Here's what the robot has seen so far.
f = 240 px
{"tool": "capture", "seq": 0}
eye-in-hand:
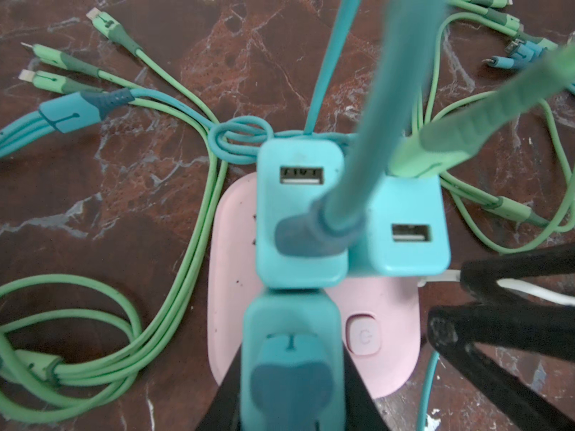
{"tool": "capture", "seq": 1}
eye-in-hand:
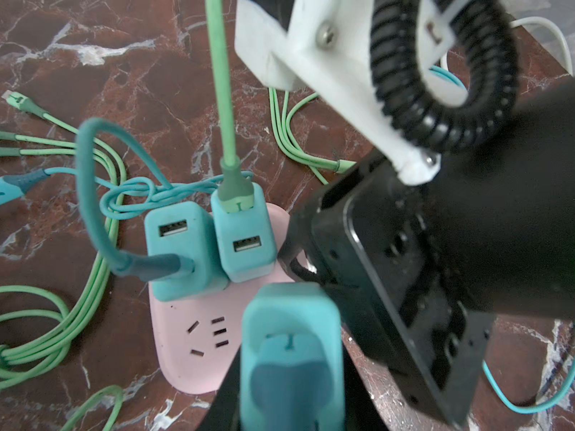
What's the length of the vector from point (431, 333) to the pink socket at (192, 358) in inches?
5.1 inches
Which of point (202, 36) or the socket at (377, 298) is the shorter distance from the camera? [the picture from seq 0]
The socket at (377, 298)
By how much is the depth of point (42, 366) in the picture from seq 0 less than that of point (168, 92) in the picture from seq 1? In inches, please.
4.3 inches
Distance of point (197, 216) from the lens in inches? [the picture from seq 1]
4.5 inches
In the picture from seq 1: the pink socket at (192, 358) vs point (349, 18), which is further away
The pink socket at (192, 358)
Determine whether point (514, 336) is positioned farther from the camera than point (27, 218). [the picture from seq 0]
No
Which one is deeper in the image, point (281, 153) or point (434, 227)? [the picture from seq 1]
Point (281, 153)
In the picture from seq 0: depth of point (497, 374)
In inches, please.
3.1 inches
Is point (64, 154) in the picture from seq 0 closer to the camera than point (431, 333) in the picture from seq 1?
No
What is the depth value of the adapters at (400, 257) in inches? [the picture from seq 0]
2.6 inches
